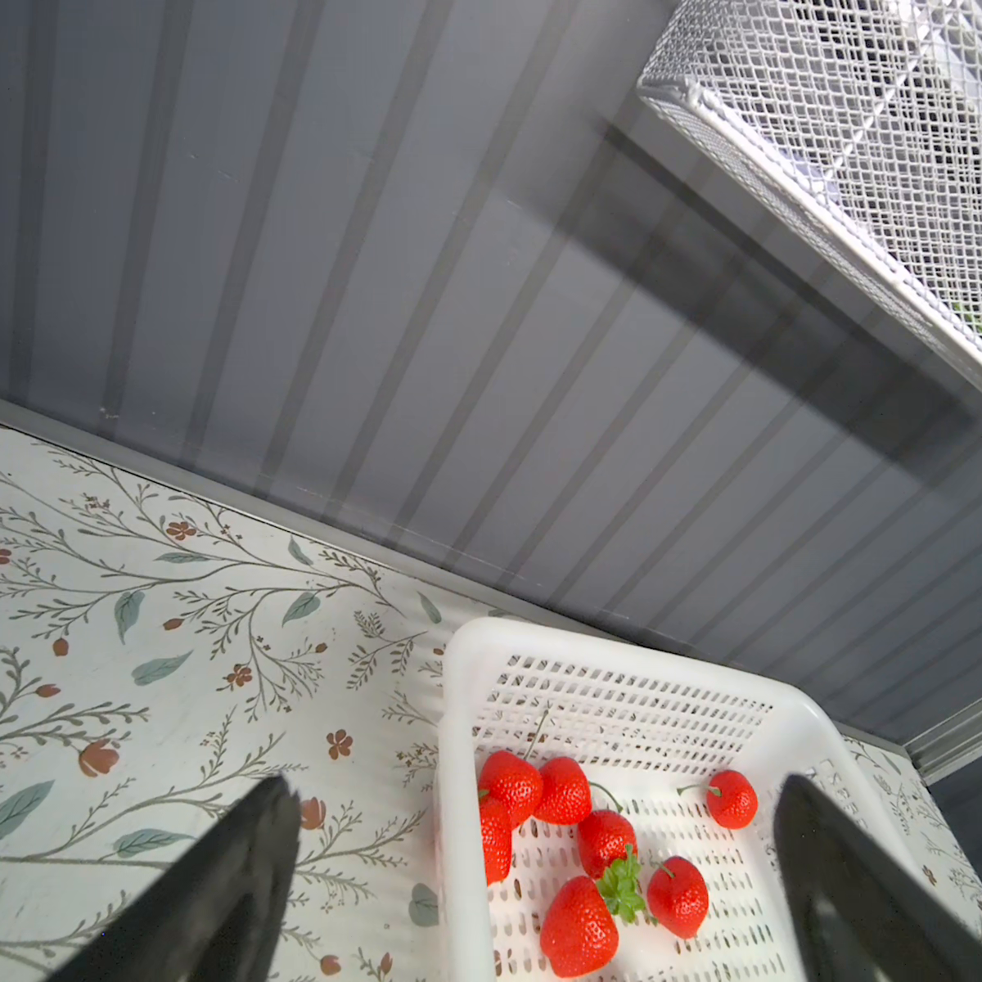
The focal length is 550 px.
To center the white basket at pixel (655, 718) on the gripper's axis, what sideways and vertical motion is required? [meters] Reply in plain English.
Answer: The alignment correction needed for the white basket at pixel (655, 718) in gripper coordinates is 0.090 m to the right and 0.229 m down.
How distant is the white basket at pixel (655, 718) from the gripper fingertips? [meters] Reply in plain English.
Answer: From the fingertips, the distance to the white basket at pixel (655, 718) comes to 0.333 m.
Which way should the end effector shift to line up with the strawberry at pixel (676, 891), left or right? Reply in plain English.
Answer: In the photo, the strawberry at pixel (676, 891) is found to the right of the gripper.
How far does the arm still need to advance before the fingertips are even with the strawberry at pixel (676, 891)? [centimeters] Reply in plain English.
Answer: Along where the gripper points, the separation between its tips and the strawberry at pixel (676, 891) is 13.8 cm.
